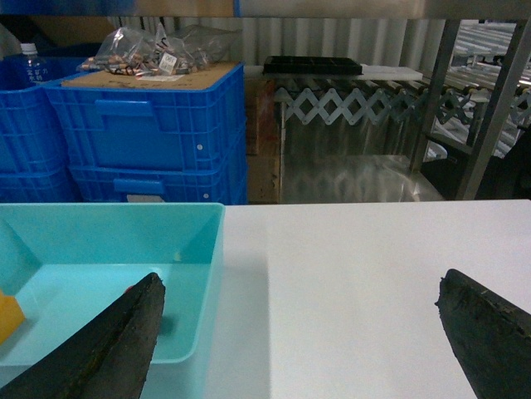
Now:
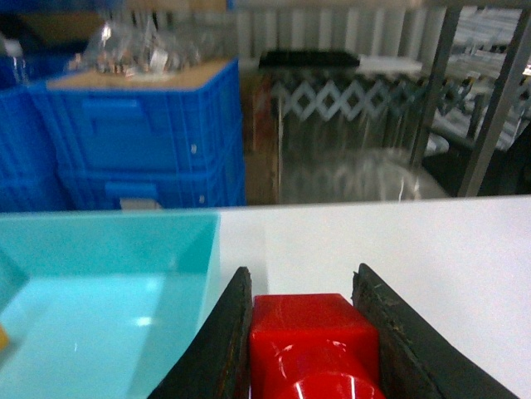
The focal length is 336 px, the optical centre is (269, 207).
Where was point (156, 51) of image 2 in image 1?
[165, 54]
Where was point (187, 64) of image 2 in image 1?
[194, 67]
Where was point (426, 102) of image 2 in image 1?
[426, 111]
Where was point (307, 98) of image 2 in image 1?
[310, 103]
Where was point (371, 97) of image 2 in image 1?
[372, 104]
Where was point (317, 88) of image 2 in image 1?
[319, 94]
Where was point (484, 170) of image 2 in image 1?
[480, 177]
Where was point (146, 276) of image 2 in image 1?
[152, 265]
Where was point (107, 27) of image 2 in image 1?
[119, 29]
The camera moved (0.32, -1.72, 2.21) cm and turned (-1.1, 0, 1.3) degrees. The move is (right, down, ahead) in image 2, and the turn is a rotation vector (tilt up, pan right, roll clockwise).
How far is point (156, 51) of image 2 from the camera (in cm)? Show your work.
Same point in image 1: (165, 54)
Lens distortion: small
With the camera's turn undone = (165, 54) rotated by (1.1, 0, -1.3) degrees = (161, 49)
Shift in x = 161 - 156 = 5 px, too small to triangulate
Estimated depth: about 75.0 cm
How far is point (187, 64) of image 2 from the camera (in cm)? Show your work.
Same point in image 1: (194, 67)
Lens distortion: small
With the camera's turn undone = (194, 67) rotated by (1.1, 0, -1.3) degrees = (190, 61)
Shift in x = 190 - 187 = 3 px, too small to triangulate
Estimated depth: about 78.9 cm
